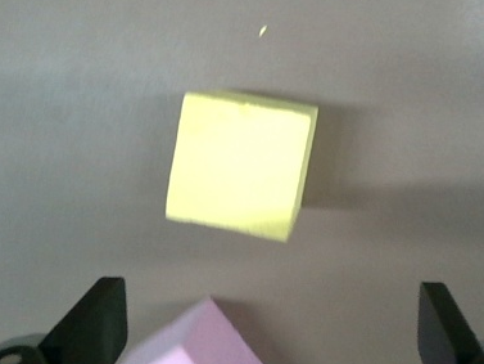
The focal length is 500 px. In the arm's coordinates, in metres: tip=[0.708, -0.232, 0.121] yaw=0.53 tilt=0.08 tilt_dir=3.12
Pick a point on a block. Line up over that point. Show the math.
Block: pixel (242, 145)
Where the gripper would land: (302, 216)
Error right in the picture ≈ -0.022 m
Error up in the picture ≈ 0.048 m
Picture right, in the arm's axes = (cos(yaw), sin(yaw)) = (cos(0.53), sin(0.53)) = (0.863, 0.506)
Picture up, in the arm's axes = (-sin(yaw), cos(yaw)) = (-0.506, 0.863)
Move = error right × picture right + error up × picture up = -0.022 × (0.863, 0.506) + 0.048 × (-0.506, 0.863) = (-0.043, 0.030) m
New position = tip + move = (0.708, -0.232) + (-0.043, 0.030) = (0.665, -0.202) m
Distance to move = √((-0.043)² + 0.030²) = 0.052 m
Already lined up (within 0.02 m)? 0.052 ≥ 0.02, so no
